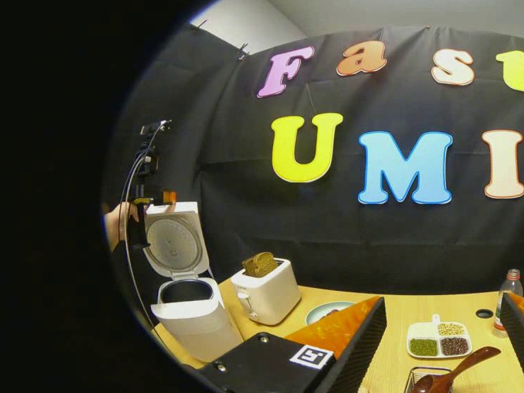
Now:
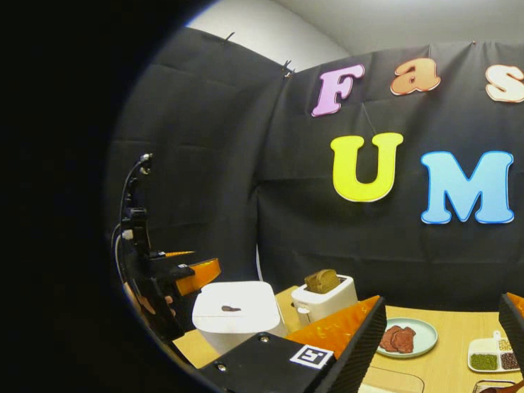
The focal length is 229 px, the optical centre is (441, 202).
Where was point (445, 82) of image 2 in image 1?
[391, 64]
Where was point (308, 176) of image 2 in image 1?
[248, 158]
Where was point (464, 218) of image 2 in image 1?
[400, 198]
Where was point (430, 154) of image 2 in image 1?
[368, 134]
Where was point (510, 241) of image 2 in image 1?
[447, 223]
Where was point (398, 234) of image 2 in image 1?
[335, 215]
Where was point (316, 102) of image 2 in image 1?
[263, 83]
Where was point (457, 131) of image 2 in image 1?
[398, 112]
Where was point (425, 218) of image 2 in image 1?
[362, 198]
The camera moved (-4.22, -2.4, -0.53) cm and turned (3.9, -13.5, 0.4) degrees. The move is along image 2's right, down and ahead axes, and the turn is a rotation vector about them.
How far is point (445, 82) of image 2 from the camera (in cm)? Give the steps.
In image 1: (391, 64)
Lens distortion: too large to triangulate
Estimated depth ≈ 90.8 cm
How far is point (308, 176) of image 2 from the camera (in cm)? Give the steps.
In image 1: (248, 158)
Lens distortion: too large to triangulate
Estimated depth ≈ 91.2 cm
